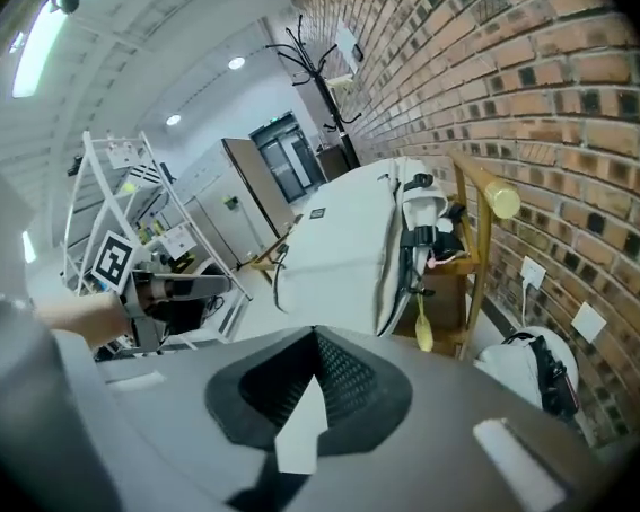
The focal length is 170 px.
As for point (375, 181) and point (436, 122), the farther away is point (436, 122).
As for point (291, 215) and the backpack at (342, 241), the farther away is point (291, 215).
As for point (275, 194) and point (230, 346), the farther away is point (275, 194).
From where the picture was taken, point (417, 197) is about 25.3 cm away.
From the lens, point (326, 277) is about 29.6 cm away.
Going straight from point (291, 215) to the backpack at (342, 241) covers 305.6 cm.
